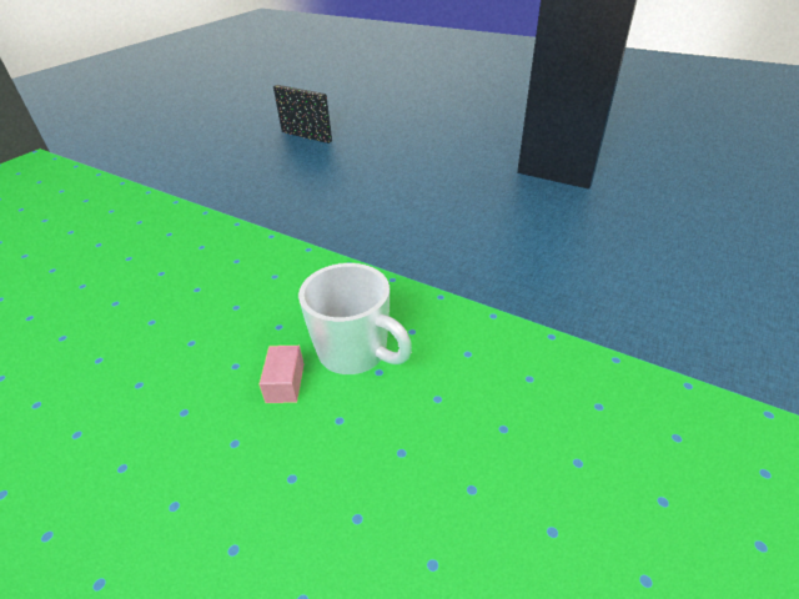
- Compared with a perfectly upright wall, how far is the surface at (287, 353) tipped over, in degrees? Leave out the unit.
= 90
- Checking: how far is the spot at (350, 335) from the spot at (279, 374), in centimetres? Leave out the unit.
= 7
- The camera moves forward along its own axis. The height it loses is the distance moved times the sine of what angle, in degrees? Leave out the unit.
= 41
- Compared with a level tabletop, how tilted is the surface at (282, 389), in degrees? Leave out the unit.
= 89
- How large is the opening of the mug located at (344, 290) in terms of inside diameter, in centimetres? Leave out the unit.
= 7
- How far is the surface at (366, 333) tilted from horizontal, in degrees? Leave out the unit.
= 86
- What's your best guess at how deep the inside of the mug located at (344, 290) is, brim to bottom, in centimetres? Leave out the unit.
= 7
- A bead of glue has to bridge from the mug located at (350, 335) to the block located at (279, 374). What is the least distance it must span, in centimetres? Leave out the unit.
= 1
